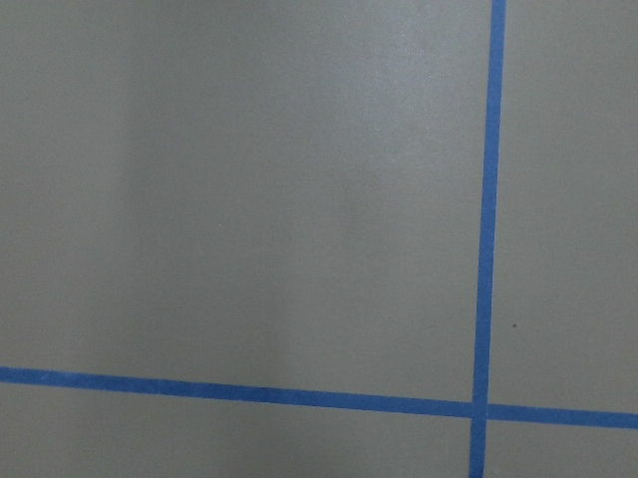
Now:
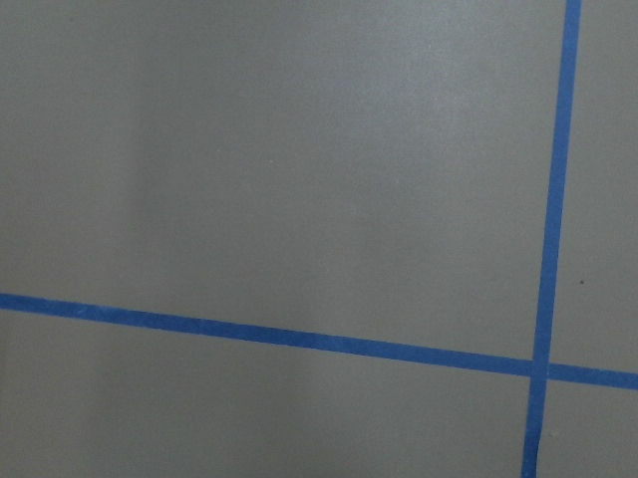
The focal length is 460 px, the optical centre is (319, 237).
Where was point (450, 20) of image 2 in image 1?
[382, 88]
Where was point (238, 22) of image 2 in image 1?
[186, 95]
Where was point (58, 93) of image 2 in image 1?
[15, 168]
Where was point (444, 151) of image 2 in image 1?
[382, 210]
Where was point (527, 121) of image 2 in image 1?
[457, 179]
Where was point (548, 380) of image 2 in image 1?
[487, 421]
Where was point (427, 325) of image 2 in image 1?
[373, 374]
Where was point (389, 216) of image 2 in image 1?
[333, 273]
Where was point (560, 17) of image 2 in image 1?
[483, 81]
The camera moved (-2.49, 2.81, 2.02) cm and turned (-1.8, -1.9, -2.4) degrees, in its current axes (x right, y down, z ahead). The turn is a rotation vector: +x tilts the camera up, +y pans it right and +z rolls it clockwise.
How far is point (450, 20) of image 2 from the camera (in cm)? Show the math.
Same point in image 1: (382, 88)
Lens distortion: small
With the camera's turn undone = (382, 88) rotated by (1.8, 1.9, 2.4) degrees = (405, 74)
Shift in y = 74 - 20 = 54 px
Pixels from centre = 74 - 237 = -163 px
Depth = (focal length × move down - pixels from centre × move ahead) / shift = (460 × 2.81 - (-163) × 2.02) / 54 = (1292.6 - (-329.26)) / 54 = 1621.86 / 54 = 30.0 cm
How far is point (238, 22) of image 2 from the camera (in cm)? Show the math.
Same point in image 1: (186, 95)
Lens distortion: small
With the camera's turn undone = (186, 95) rotated by (1.8, 1.9, 2.4) degrees = (207, 75)
Shift in y = 75 - 22 = 53 px
Pixels from centre = 75 - 237 = -162 px
Depth = (focal length × move down - pixels from centre × move ahead) / shift = (460 × 2.81 - (-162) × 2.02) / 53 = (1292.6 - (-327.24)) / 53 = 1619.84 / 53 = 30.6 cm
